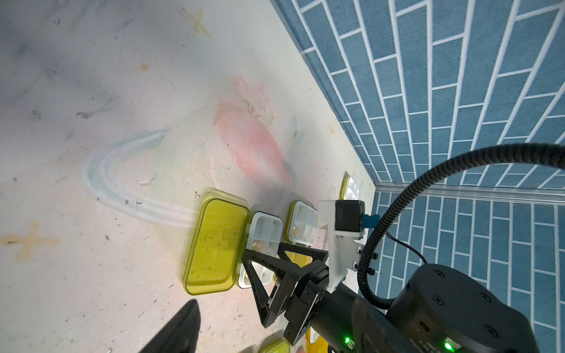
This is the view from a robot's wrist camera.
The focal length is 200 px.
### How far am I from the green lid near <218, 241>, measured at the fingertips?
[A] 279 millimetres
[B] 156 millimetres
B

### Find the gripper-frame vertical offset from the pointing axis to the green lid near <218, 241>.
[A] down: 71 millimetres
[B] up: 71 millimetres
A

